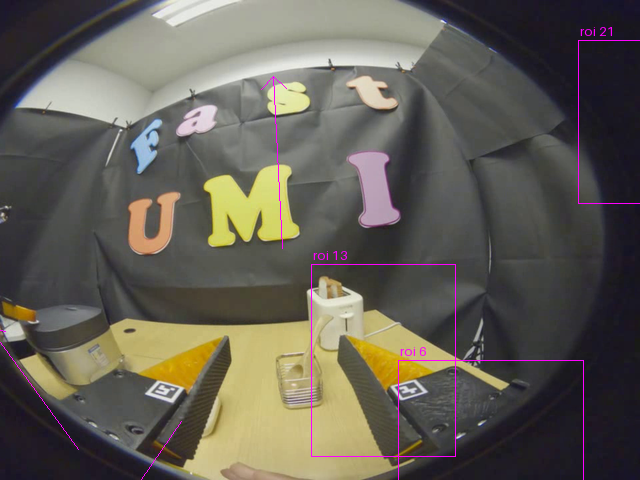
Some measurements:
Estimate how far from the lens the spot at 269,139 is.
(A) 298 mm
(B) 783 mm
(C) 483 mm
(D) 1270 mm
B
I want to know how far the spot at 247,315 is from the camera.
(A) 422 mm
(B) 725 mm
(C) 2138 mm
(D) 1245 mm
B
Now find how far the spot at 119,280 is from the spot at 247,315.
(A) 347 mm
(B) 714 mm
B
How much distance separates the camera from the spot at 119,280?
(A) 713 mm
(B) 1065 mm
A
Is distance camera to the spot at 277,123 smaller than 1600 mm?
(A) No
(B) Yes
B
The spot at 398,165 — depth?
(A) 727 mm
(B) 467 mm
A
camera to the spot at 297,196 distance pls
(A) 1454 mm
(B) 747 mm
B
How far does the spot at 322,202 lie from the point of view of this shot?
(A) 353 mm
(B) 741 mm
B
